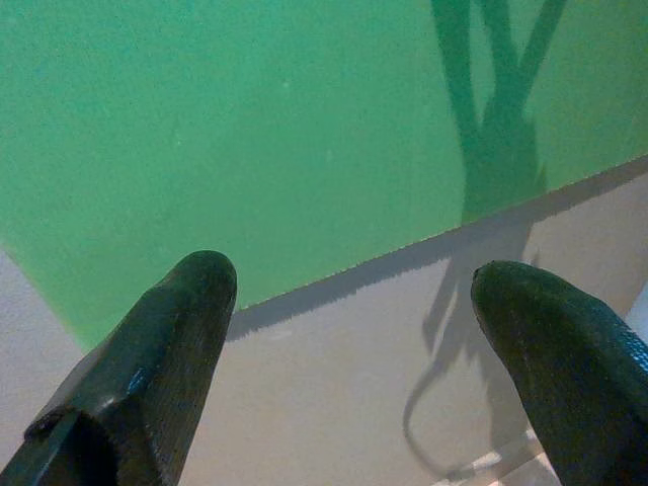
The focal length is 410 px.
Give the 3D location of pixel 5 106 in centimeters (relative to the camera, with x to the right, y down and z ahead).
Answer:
(-12.3, -5.1, 15.6)

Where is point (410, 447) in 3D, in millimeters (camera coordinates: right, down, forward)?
(106, 264, 522)

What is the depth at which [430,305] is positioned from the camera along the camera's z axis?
366mm

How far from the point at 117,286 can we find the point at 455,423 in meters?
0.488

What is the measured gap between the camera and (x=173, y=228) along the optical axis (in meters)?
0.208

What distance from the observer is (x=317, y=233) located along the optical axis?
249 mm

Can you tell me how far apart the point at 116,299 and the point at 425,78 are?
0.205 m

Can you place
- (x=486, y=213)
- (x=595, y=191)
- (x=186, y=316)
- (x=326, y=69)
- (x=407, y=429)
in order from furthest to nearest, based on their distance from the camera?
(x=407, y=429), (x=595, y=191), (x=486, y=213), (x=326, y=69), (x=186, y=316)

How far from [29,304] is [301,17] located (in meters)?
0.190

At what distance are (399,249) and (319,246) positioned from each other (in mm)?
74

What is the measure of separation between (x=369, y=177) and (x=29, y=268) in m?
0.179

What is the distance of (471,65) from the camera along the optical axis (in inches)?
9.21

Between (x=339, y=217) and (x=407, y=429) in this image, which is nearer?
(x=339, y=217)

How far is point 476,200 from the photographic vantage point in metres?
0.295

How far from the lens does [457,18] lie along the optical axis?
8.47 inches

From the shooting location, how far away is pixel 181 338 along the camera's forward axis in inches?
2.72

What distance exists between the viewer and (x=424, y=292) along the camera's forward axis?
350 mm

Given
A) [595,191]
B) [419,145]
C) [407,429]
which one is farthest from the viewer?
[407,429]

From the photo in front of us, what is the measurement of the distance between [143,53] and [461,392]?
19.12 inches

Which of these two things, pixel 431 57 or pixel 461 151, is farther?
pixel 461 151

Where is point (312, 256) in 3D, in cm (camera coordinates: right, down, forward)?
(-0.9, 1.0, 25.7)

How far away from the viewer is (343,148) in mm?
227

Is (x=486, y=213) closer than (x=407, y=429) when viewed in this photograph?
Yes
